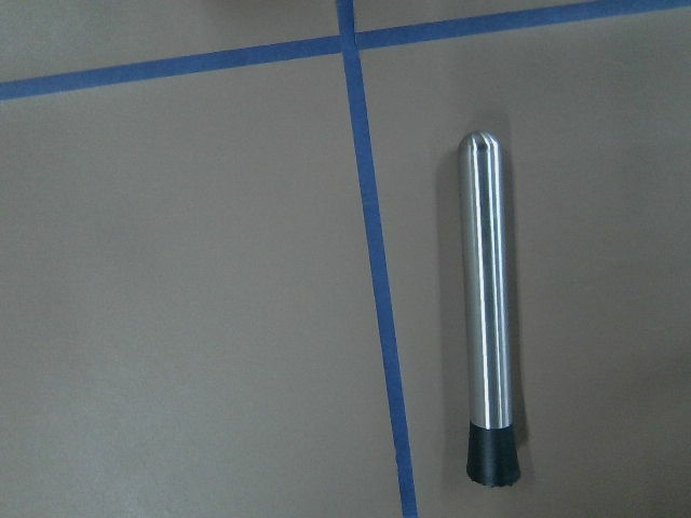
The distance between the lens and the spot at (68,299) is 31 centimeters.
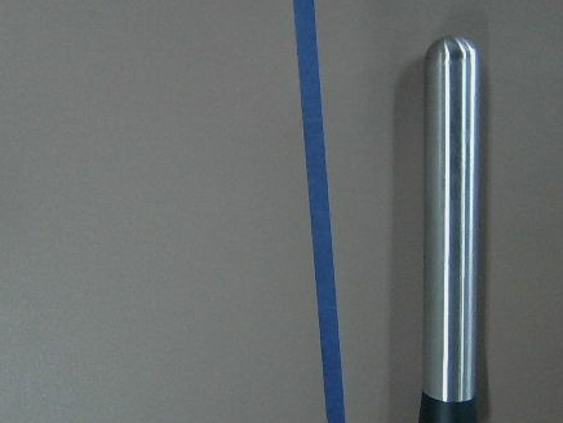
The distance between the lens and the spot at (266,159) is 30 centimeters.
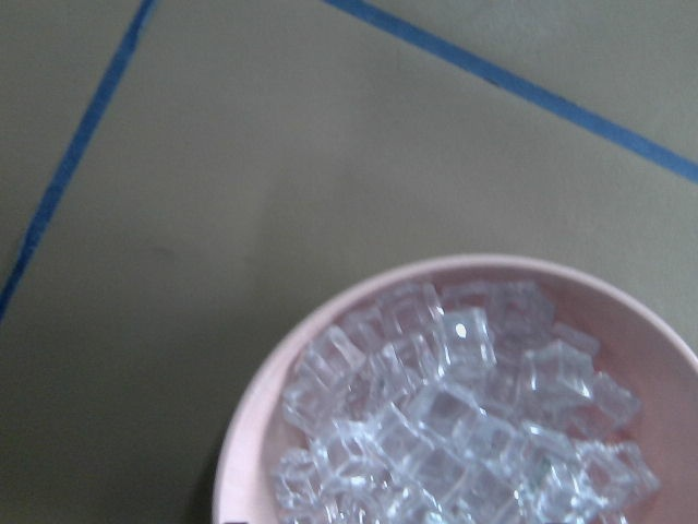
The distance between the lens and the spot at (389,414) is 22 centimeters.
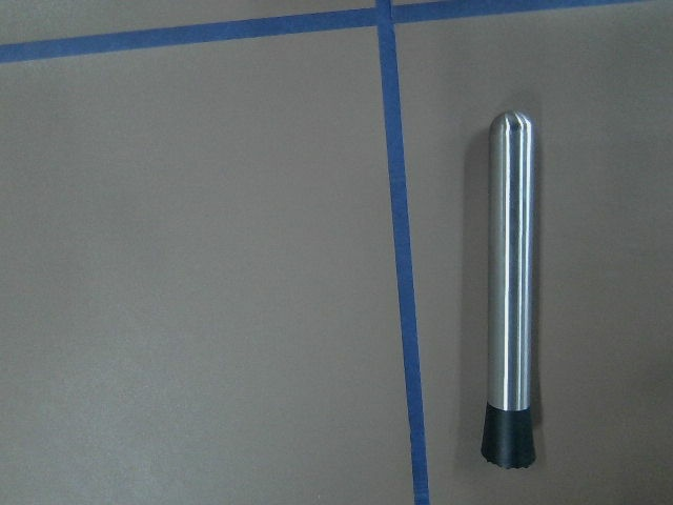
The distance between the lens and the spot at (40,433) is 31 centimeters.
